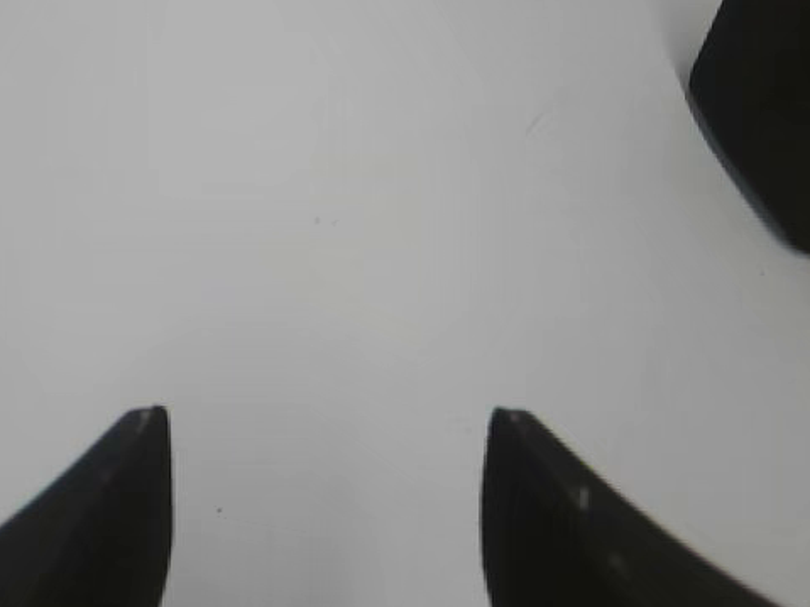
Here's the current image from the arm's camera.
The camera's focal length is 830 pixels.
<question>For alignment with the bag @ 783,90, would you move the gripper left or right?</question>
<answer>The bag @ 783,90? right.</answer>
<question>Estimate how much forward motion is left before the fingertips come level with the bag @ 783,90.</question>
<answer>Approx. 33.2 cm.</answer>
